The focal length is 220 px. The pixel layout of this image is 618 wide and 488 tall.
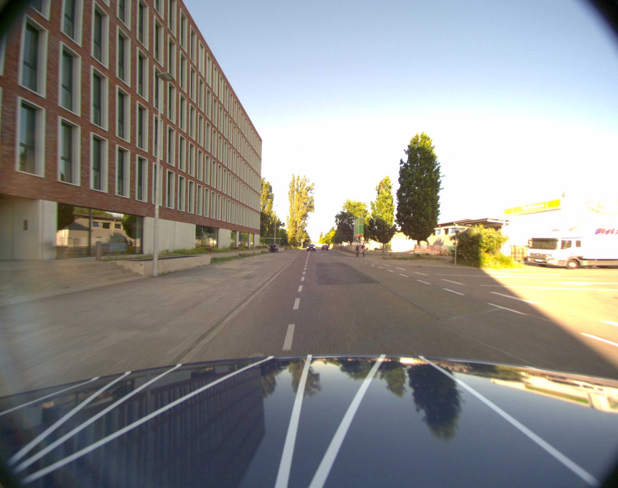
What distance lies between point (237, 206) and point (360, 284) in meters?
26.2

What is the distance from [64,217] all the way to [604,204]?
49463 mm

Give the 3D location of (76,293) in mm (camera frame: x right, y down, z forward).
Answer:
(-7193, 1452, 6685)

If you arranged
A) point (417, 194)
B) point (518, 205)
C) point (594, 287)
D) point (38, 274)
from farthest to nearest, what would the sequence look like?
point (518, 205) → point (417, 194) → point (594, 287) → point (38, 274)

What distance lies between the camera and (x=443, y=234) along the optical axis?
48436 mm

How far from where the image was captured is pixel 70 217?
44.3 ft

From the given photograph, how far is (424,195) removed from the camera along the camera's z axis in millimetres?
23717

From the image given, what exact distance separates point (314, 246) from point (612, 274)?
41995mm

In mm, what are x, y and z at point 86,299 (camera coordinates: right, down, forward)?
(-6354, 1508, 6176)

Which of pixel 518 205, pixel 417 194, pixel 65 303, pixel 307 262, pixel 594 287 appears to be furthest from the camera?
pixel 518 205

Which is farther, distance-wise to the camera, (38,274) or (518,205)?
(518,205)

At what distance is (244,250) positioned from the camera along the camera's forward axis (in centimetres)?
2609

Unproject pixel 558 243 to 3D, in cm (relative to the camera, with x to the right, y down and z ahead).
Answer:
(1917, -25, 1678)

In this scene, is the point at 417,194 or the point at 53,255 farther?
the point at 417,194

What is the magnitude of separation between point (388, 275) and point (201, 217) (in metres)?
18.3

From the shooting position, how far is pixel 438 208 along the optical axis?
2480 centimetres

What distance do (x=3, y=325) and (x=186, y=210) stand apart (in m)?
16.4

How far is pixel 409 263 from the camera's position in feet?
73.2

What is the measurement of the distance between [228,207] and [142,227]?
13.2 meters

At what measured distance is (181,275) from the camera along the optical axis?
10737 millimetres

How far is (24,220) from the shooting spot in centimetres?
920

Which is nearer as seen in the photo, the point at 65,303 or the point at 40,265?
the point at 65,303

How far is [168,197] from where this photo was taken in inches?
678
